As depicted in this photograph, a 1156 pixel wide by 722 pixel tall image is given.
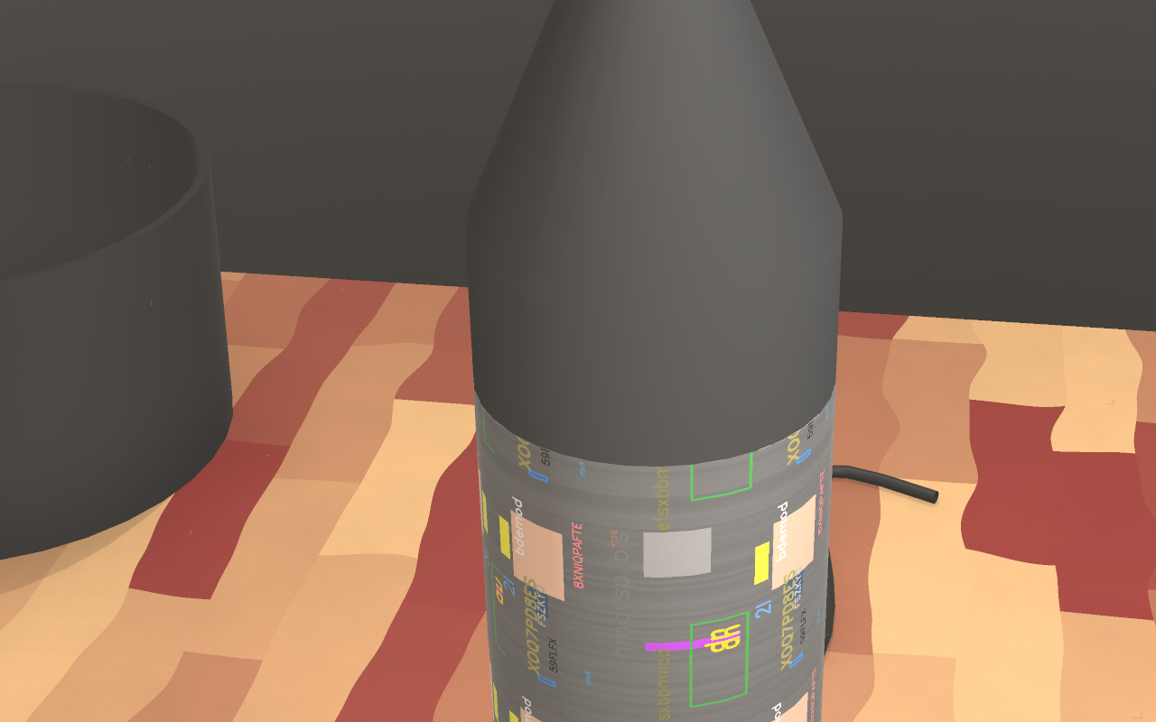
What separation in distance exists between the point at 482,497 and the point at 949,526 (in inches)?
9.84

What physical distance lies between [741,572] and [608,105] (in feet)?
0.330

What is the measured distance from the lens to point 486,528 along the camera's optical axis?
42.7 centimetres

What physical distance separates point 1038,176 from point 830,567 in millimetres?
1998

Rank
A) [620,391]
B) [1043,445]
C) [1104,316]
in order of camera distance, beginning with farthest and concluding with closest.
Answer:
[1104,316] → [1043,445] → [620,391]

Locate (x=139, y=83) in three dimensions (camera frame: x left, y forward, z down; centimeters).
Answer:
(62.9, 287.8, -39.8)

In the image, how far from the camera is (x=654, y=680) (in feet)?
1.358

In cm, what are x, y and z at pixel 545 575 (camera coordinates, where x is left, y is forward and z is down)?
(0.7, 41.1, 4.4)

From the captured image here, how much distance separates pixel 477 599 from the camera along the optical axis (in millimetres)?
606

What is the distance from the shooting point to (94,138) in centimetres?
72.7

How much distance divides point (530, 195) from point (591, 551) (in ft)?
0.243

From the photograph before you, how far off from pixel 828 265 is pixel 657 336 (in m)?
0.040

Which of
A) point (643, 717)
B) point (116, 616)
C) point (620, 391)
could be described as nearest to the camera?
point (620, 391)

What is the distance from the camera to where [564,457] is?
393 millimetres

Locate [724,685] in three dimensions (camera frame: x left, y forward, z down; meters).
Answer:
(-0.031, 0.417, 0.068)

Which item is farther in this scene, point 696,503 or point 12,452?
point 12,452

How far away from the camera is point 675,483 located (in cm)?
39.1

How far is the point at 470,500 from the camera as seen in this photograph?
2.144 feet

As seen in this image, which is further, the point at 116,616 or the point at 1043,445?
the point at 1043,445

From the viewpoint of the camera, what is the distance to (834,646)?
581 millimetres

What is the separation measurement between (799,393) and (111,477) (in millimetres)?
310

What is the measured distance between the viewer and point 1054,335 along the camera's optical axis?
74.1cm

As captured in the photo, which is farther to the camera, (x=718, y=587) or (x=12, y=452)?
(x=12, y=452)
